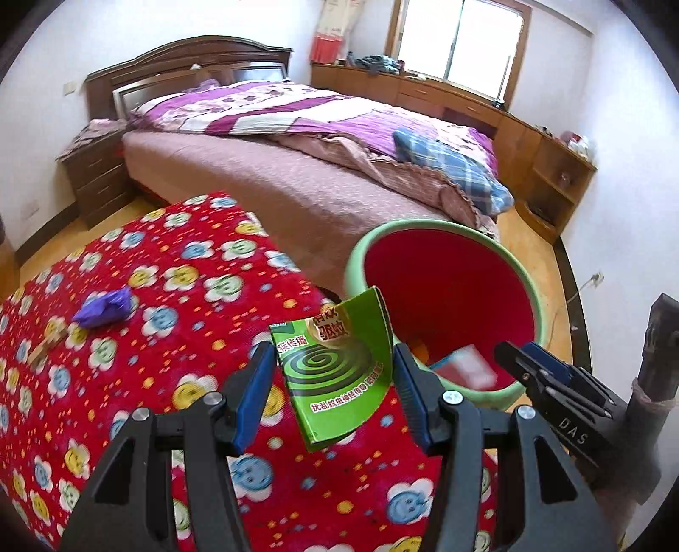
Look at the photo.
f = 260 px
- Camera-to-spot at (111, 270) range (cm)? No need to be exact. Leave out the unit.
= 23
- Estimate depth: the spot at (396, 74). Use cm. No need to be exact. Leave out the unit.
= 220
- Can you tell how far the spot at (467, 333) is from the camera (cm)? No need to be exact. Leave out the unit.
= 36
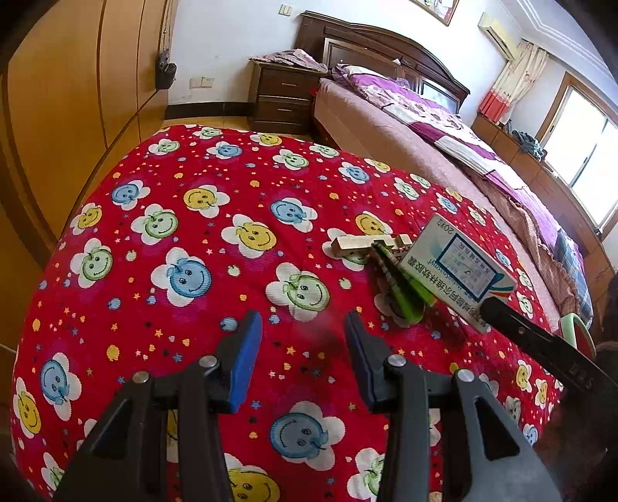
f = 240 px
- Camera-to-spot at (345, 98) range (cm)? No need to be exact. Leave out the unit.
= 111
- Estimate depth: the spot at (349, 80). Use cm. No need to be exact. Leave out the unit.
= 121
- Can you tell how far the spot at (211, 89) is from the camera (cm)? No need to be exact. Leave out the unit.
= 134
